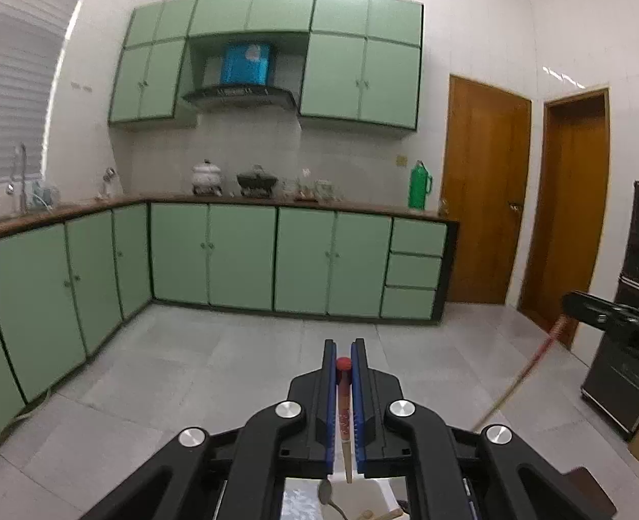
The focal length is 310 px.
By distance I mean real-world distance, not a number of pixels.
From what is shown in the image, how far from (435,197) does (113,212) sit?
2.38 metres

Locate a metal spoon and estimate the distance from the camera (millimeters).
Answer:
(326, 499), 255 millimeters

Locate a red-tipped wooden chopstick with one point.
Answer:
(344,418)

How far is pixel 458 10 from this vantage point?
199.6cm

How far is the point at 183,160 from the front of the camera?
7.902 ft

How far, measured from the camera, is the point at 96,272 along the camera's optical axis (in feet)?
4.60

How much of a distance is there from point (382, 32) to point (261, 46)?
2.901 feet

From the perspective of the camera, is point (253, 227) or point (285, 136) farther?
point (285, 136)

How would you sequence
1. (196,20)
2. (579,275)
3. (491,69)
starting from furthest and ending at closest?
(491,69) → (579,275) → (196,20)

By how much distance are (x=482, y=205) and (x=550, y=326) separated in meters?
1.24

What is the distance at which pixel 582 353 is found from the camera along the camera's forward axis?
1.59 meters

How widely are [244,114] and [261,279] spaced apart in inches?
53.70

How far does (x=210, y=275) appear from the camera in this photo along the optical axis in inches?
81.96

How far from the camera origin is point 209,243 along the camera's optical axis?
202.4cm

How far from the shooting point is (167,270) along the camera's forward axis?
2.08m

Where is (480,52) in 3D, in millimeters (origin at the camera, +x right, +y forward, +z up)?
(1421, 2108, 1917)

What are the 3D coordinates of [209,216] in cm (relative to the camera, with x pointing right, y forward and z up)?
(-73.8, 197.8, 29.0)

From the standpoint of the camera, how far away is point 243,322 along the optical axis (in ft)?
6.69

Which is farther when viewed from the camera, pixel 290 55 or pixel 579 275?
pixel 290 55
